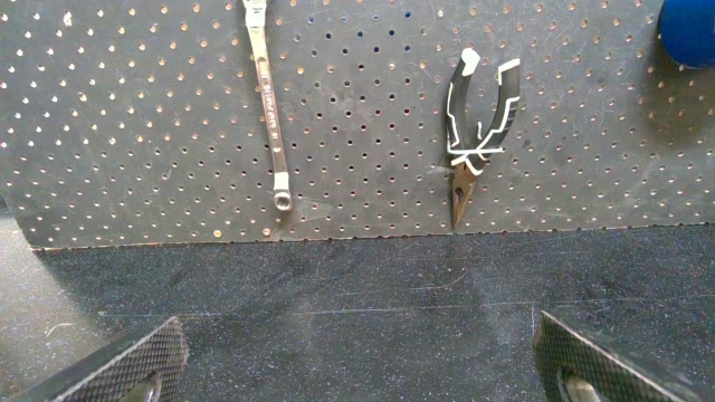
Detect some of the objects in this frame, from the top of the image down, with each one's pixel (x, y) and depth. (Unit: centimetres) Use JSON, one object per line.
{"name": "silver metal wrench", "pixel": [270, 113], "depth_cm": 31.2}
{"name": "black metal pegboard", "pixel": [124, 123], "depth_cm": 32.6}
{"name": "black needle-nose pliers", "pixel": [469, 154], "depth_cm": 30.7}

